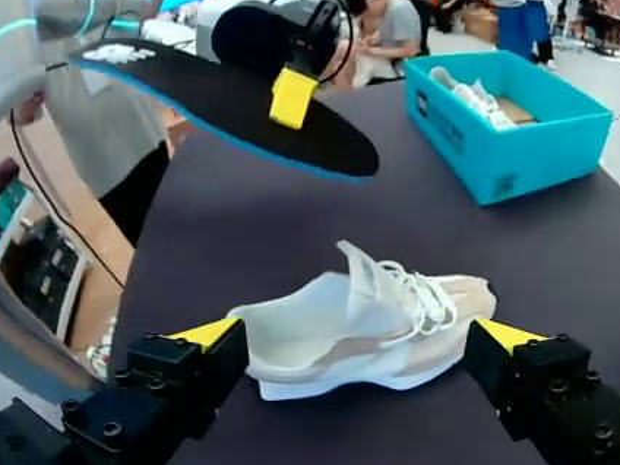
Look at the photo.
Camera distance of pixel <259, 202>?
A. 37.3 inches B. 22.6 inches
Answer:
B.
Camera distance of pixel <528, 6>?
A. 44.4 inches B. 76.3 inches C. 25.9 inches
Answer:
B.
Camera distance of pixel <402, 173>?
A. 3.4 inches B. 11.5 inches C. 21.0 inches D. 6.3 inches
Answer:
C.
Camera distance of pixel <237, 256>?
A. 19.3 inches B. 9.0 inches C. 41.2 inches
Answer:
A.
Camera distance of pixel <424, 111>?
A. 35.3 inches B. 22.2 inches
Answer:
B.
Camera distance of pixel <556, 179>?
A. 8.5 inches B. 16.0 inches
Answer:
B.
